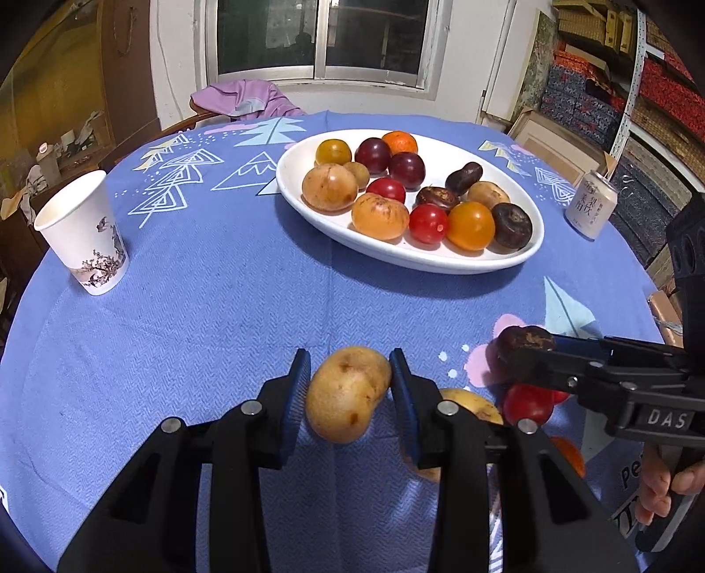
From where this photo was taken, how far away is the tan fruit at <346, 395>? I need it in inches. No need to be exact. Looks like 4 in.
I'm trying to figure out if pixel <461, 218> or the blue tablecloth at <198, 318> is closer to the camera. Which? I'd say the blue tablecloth at <198, 318>.
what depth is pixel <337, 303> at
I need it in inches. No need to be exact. Its depth is about 7 in.
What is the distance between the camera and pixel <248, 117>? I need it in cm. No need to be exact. 79 cm or so.
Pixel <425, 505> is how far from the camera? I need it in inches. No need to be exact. 4 in.
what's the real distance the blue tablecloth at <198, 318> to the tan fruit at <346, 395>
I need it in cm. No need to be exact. Roughly 11 cm in a straight line.
